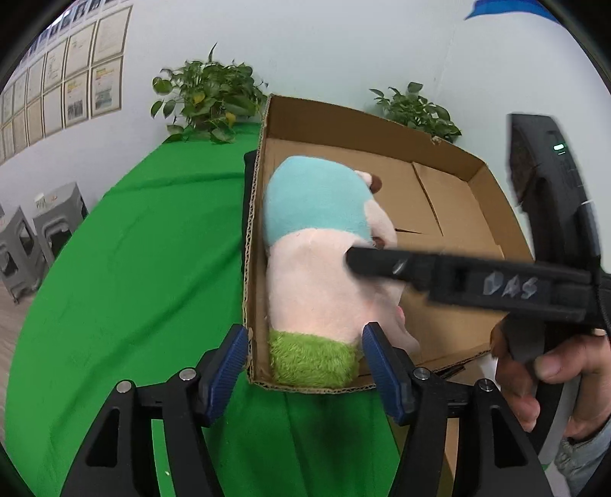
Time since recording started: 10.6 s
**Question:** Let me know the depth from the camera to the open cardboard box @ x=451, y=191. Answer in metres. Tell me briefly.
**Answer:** Estimated at 0.374 meters.

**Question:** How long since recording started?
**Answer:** It has been 10.6 seconds since recording started.

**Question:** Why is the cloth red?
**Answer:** The cloth is not red; it is green.

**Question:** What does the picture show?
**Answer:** A gripper is reaching toward a soft plush toy in an open cardboard box beside a green cloth-covered surface.

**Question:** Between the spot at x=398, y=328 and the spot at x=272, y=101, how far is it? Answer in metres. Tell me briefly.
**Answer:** About 0.317 meters apart.

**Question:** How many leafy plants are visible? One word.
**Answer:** Two

